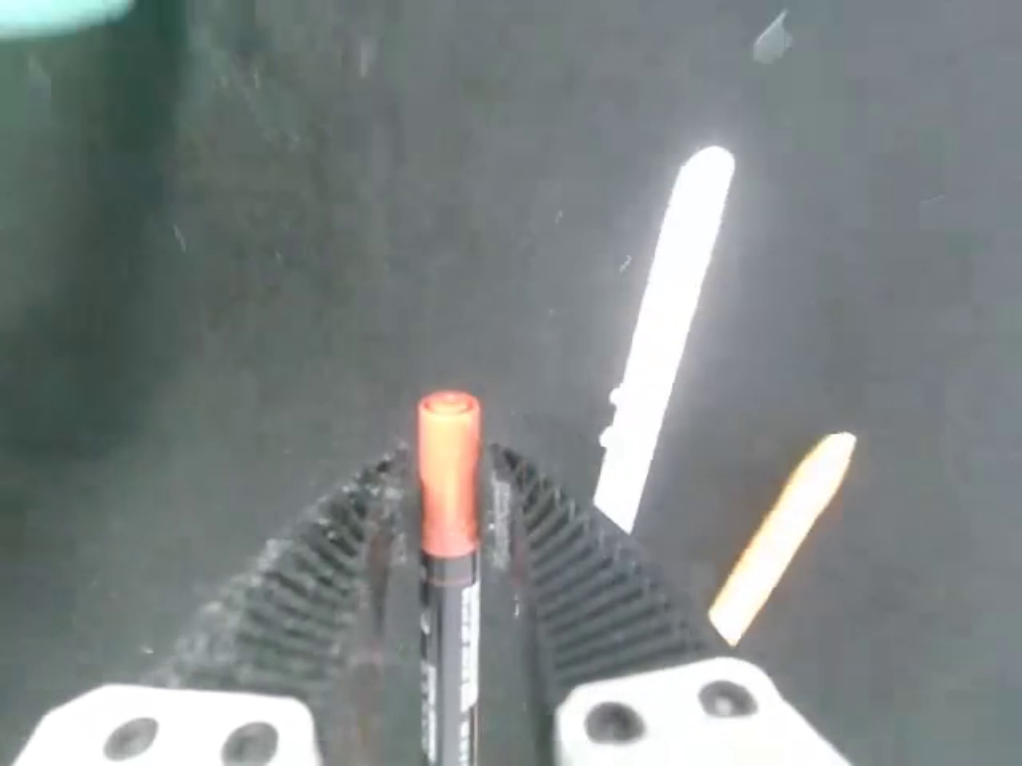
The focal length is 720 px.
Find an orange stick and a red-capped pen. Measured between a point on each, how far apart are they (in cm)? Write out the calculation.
Orange stick: pixel (783, 535), depth ≈ 22.5 cm
Red-capped pen: pixel (449, 455), depth ≈ 12.5 cm
Offset across the image ≈ 10.3 cm
Depth offset = 22.5 - 12.5 = 10.0 cm
Total distance = √(offset across the image² + depth offset²) = √(10.3² + 10.0²) = 14.4 cm
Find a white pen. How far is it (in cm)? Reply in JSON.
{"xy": [663, 335], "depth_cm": 21.2}
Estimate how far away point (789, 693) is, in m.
0.236
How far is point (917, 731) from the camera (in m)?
0.247
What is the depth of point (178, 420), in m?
0.192
